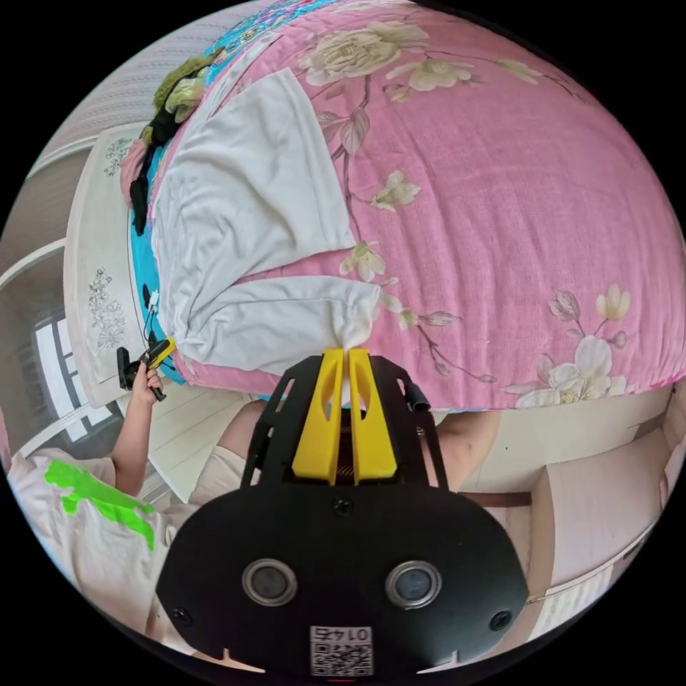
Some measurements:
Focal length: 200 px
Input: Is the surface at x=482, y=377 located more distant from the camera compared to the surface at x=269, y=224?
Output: no
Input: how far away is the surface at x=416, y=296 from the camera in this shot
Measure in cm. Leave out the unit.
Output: 14.5
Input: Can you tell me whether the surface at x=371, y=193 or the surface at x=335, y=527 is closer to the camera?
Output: surface at x=335, y=527
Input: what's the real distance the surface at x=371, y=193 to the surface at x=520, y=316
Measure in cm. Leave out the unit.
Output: 14.7
